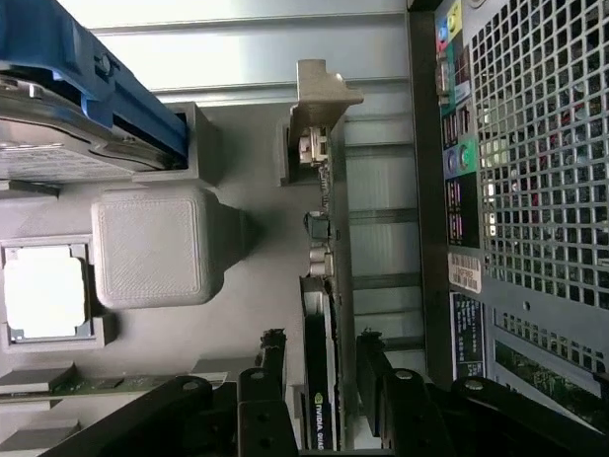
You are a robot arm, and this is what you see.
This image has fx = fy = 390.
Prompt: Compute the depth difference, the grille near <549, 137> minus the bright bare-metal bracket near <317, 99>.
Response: By about 2.0 cm.

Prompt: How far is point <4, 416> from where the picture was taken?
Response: It's about 22.9 cm away.

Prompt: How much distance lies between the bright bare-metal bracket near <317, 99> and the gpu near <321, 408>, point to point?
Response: Around 12.1 cm.

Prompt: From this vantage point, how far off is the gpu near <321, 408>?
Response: About 16.0 cm.

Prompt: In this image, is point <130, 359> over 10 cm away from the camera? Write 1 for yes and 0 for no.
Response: 1

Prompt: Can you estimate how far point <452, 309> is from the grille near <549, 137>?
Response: Looks like 12.1 cm.

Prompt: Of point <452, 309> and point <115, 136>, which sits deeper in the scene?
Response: Point <452, 309>, by depth.

